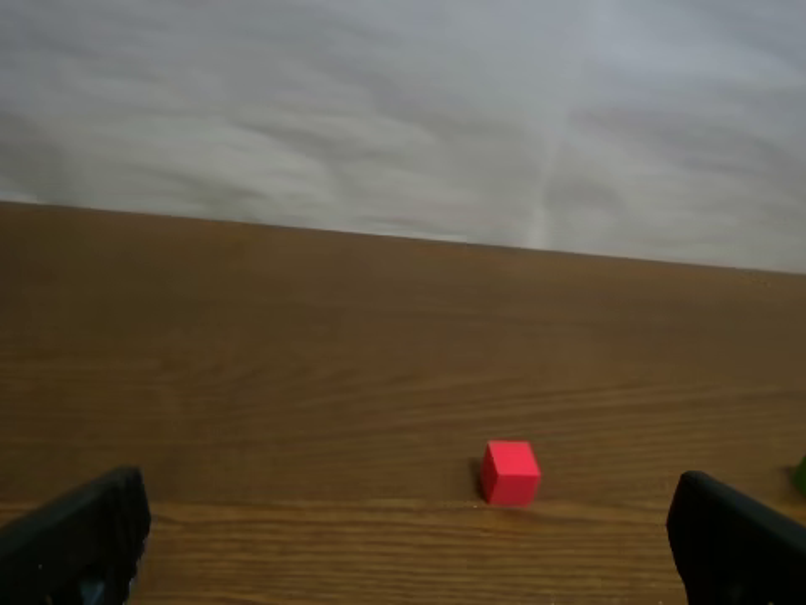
The distance from the fingertips to the red cube is 22.9 centimeters.
